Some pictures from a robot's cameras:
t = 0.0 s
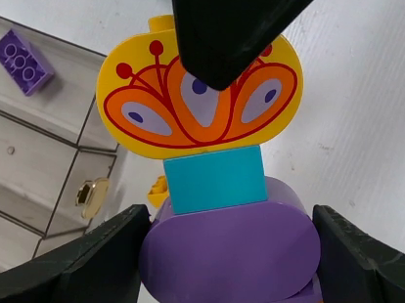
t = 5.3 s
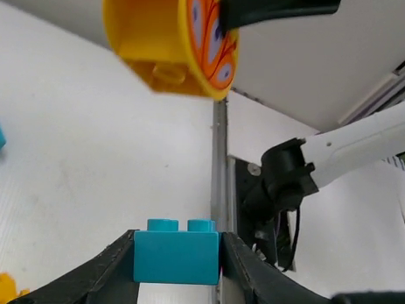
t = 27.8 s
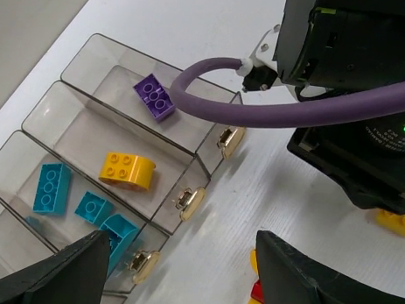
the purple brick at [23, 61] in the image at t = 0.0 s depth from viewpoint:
36.8 cm
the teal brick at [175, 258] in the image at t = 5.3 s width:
3.1 cm
